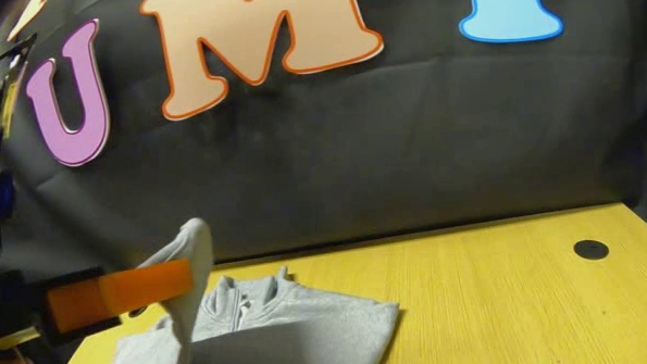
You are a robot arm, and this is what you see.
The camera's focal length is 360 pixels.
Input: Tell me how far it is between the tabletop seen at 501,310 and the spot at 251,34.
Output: 59.2cm
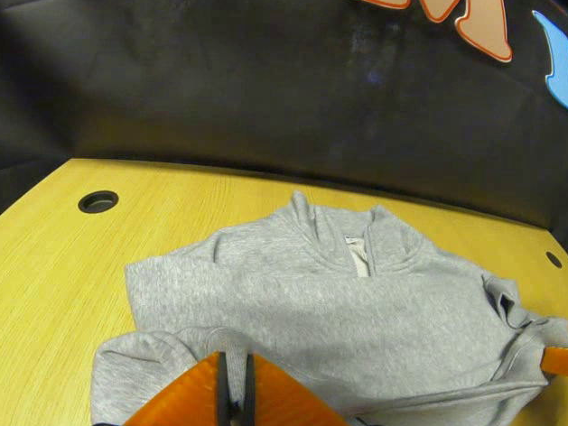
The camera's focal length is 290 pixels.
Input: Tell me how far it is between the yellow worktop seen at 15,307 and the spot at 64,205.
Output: 17.2cm
